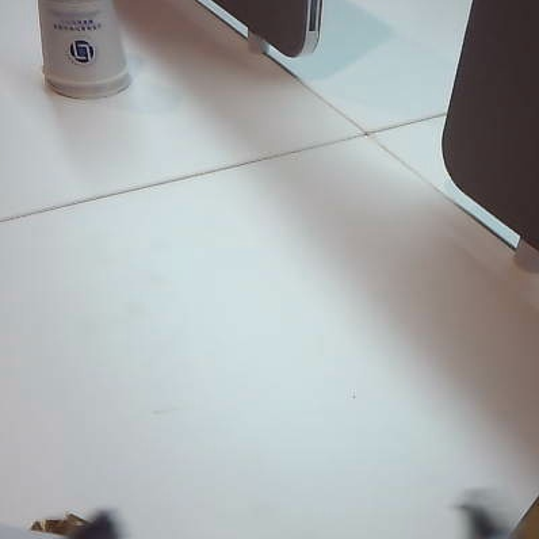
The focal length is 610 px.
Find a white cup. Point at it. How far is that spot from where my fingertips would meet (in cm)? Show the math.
Where the fingertips would meet: at (295, 518), depth ≈ 9.6 cm
White cup: at (81, 46), depth ≈ 51.0 cm
Ahead = object depth − fingertip depth = 51.0 − 9.6 = 41.4 cm
Right of the fingertips ≈ -21.4 cm
Down from the fingertips ≈ -22.8 cm
Total distance = √(ahead² + right² + down²) = √(41.4² + (-21.4)² + (-22.8)²) = 51.9 cm
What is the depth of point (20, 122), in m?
0.49
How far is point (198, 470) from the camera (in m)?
0.29
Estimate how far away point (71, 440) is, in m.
0.29
